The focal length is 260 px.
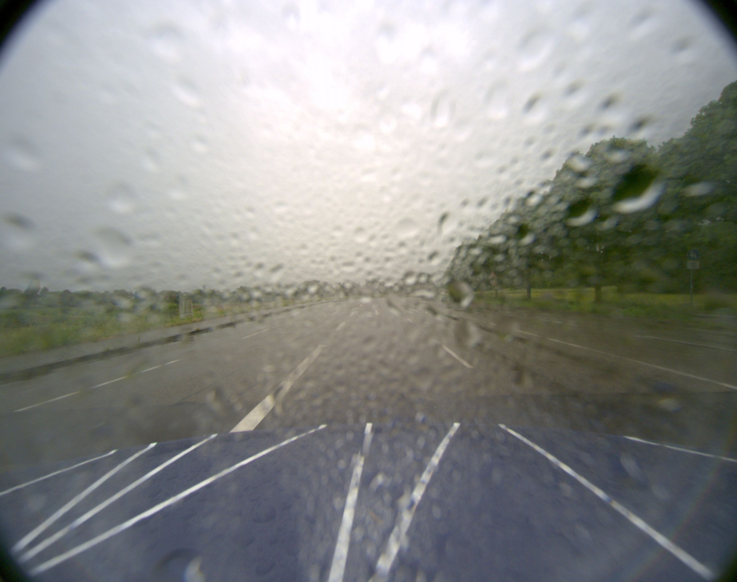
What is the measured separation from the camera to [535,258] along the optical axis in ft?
86.2

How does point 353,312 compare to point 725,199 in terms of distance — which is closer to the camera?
point 725,199

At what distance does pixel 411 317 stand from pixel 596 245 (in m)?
14.9

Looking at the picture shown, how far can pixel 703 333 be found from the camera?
9.18 meters

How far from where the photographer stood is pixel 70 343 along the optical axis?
8630 mm

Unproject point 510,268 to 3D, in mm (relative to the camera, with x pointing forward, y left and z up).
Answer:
(35505, -19328, 3488)

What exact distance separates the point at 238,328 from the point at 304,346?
22.8 feet

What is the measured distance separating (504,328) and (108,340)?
15704 mm

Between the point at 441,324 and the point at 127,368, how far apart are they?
36.4 feet

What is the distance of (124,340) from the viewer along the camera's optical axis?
1034cm

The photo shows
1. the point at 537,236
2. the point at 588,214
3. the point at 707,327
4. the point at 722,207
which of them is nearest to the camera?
the point at 707,327

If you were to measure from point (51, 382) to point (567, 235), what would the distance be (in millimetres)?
26421

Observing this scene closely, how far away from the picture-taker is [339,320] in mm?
15266

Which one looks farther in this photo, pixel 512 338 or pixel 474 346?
pixel 512 338

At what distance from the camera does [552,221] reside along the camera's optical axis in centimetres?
1874

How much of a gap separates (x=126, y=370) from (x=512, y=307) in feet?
77.9

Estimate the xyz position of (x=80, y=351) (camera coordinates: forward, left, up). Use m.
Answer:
(8.39, 9.40, -1.87)

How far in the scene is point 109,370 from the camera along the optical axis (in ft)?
21.9

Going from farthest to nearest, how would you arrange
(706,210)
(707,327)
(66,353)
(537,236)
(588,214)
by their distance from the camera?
(537,236) > (588,214) > (706,210) > (707,327) > (66,353)

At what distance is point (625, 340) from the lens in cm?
796

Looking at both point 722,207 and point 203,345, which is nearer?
point 203,345

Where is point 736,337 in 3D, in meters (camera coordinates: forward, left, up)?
(8.39, -11.87, -1.40)

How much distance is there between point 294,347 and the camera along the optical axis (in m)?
8.26
